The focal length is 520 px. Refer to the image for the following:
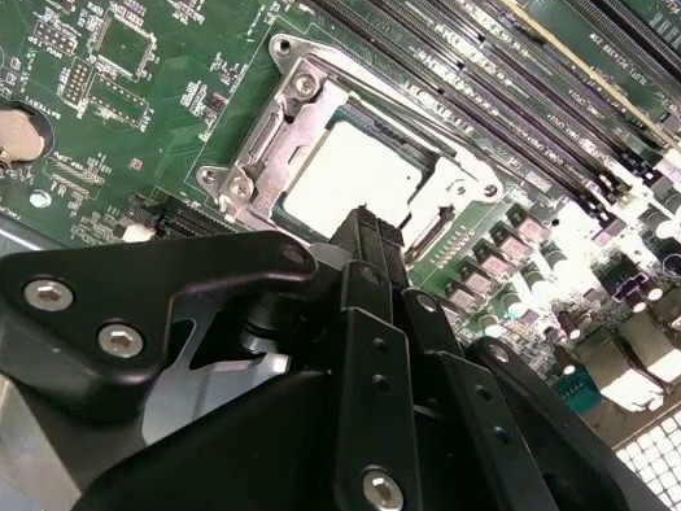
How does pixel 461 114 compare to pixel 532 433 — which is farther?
pixel 461 114

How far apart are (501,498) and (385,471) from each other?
0.057ft

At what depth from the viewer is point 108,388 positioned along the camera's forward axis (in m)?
0.07

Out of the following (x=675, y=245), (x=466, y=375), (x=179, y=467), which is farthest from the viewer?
(x=675, y=245)

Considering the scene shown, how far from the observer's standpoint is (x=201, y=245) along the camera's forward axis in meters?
0.10

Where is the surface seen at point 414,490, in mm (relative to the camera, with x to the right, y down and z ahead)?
(10, 31, 67)

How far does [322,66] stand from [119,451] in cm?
14.1

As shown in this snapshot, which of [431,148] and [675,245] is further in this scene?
[675,245]

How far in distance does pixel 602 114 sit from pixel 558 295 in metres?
0.08

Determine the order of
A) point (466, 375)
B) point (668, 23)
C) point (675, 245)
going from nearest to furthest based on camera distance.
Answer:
point (466, 375) < point (668, 23) < point (675, 245)

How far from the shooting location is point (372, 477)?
66 millimetres

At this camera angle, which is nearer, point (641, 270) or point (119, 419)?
point (119, 419)

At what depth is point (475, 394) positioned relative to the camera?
0.09m

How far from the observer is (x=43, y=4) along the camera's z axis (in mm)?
166

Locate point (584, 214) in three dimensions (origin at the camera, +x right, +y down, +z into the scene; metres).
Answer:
(0.098, -0.016, 0.208)

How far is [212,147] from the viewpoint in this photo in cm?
19.2

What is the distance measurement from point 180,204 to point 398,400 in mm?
147

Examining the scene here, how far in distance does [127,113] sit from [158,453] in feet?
0.50

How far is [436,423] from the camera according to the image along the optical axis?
0.301 feet

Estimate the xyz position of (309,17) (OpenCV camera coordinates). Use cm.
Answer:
(-1.0, -7.8, 16.9)

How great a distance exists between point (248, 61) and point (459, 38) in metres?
0.07

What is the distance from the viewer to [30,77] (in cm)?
17.8

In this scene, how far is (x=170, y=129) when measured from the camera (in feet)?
0.62
